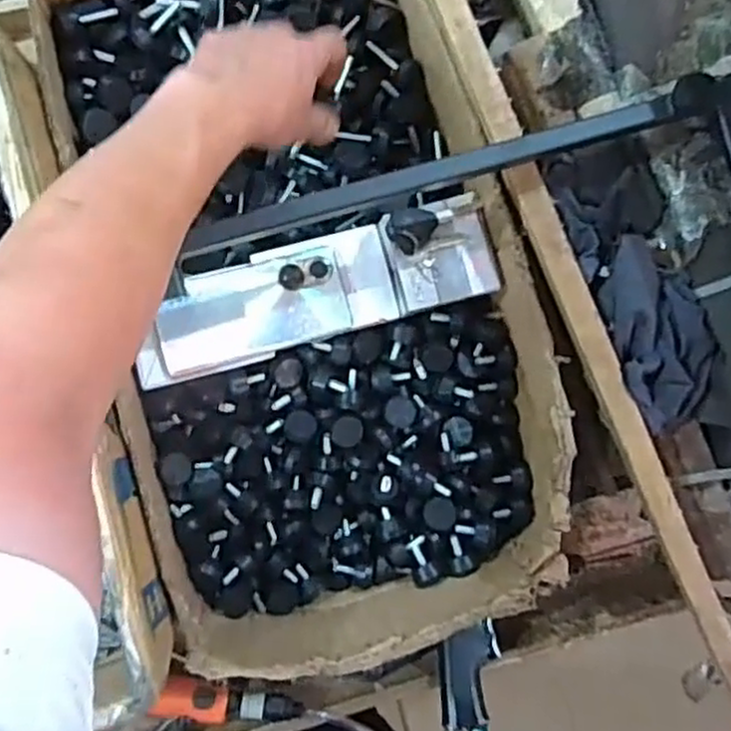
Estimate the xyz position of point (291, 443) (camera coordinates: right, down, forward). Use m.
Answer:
(-0.065, 0.068, 0.653)

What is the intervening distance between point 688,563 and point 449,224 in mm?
309

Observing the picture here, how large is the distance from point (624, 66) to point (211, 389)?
417 millimetres

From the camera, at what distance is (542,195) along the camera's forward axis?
54.7 centimetres

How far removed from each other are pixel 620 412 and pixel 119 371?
1.215 ft

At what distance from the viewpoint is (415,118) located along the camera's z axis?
2.116 ft

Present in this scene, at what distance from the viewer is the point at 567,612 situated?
2.592 ft

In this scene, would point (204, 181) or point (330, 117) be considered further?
point (330, 117)

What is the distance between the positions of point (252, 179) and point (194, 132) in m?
0.217

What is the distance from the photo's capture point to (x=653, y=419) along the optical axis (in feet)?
1.862

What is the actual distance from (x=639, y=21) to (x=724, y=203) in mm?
149

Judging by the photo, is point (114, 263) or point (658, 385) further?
point (658, 385)

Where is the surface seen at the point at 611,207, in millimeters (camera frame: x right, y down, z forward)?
(184, -119, 565)

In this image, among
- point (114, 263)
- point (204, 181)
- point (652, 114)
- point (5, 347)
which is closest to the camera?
point (5, 347)

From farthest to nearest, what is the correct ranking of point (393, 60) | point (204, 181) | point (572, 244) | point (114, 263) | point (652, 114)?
point (393, 60)
point (572, 244)
point (652, 114)
point (204, 181)
point (114, 263)

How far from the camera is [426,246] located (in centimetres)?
59.7

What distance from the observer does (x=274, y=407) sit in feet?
2.136

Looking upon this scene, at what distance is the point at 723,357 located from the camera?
0.566 m

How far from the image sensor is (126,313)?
359 mm

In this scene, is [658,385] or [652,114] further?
[658,385]

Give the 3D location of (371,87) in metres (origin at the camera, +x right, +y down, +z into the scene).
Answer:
(0.006, -0.246, 0.646)

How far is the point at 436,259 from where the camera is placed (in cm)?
61.2

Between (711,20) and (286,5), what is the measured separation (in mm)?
340
